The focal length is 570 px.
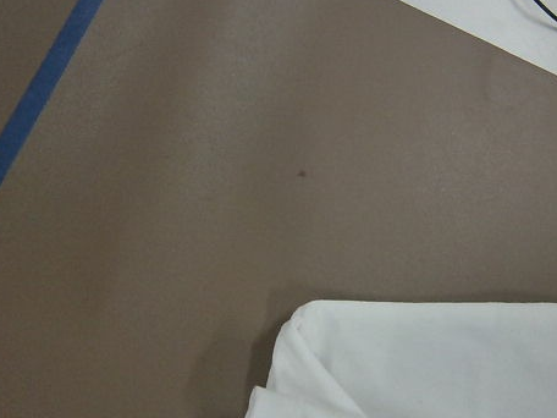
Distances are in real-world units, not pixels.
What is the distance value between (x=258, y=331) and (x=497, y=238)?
0.130 metres

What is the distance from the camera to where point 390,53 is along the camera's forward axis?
0.295m

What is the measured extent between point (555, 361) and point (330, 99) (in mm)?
168

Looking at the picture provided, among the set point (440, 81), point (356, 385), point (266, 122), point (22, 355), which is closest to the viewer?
point (22, 355)

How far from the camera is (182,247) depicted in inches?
9.71

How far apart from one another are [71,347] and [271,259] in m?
0.087

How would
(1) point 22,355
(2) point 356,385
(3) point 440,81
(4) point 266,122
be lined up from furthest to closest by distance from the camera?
(3) point 440,81, (4) point 266,122, (2) point 356,385, (1) point 22,355

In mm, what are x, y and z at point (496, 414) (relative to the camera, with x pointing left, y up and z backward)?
(-100, -94, -257)

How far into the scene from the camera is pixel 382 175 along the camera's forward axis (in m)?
0.276

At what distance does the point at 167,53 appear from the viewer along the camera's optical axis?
26.7cm

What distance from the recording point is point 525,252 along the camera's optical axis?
0.927 feet

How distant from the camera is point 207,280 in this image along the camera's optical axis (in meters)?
0.246

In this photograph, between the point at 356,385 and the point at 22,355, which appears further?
the point at 356,385

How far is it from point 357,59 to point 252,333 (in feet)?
0.482

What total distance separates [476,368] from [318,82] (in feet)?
0.512

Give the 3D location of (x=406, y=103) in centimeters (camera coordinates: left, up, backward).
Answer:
(-6.6, 5.5, -28.9)

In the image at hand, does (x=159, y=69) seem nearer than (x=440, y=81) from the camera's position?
Yes

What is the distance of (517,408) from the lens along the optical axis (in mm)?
260

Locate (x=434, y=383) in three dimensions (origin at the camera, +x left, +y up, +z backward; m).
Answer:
(-0.070, -0.078, -0.255)

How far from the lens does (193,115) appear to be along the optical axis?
262mm

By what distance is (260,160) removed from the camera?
0.866 ft

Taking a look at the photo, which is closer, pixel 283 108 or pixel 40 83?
pixel 40 83

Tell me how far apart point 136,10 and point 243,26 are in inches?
2.00
